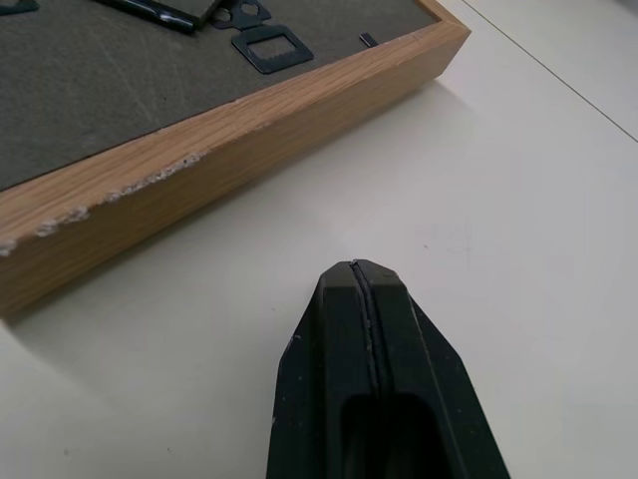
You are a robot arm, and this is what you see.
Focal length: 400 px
Question: Which object has the greater depth, the point at (415, 52) or the point at (99, 336)?
(A) the point at (415, 52)
(B) the point at (99, 336)
Answer: (A)

Question: Tell me the distance from the viewpoint to the point at (437, 22).
(A) 15 cm
(B) 8 cm
Answer: (A)

Question: Give the depth of the point at (459, 302) relative to the camera.
(A) 12 cm
(B) 7 cm
Answer: (A)

Question: does the point at (513, 60) sit further than 40 cm away from the lens
(A) Yes
(B) No
Answer: (B)

Question: What distance is the point at (159, 457) from the camera at?
(A) 8 cm
(B) 4 cm
Answer: (A)

Question: distance camera the point at (193, 96)
(A) 9 cm
(B) 35 cm
(C) 5 cm
(D) 18 cm
Answer: (A)

